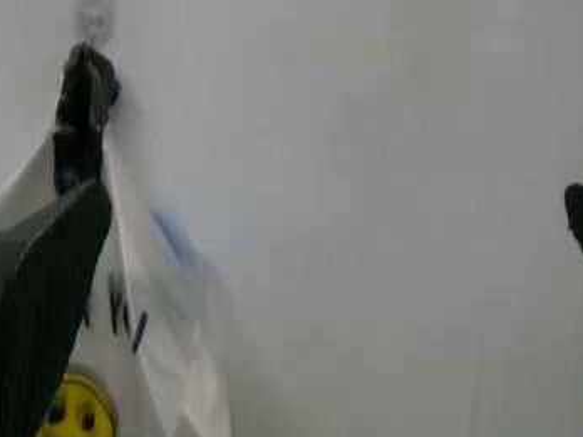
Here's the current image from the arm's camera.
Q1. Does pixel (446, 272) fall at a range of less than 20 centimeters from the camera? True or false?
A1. false

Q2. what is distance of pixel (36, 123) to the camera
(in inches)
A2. 20.1 inches

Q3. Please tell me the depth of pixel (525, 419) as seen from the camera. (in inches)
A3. 20.7 inches

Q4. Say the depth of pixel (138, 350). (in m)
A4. 0.424 meters

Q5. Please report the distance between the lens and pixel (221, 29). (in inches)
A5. 20.1 inches

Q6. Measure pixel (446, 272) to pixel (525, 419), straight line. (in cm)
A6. 12.9 centimeters

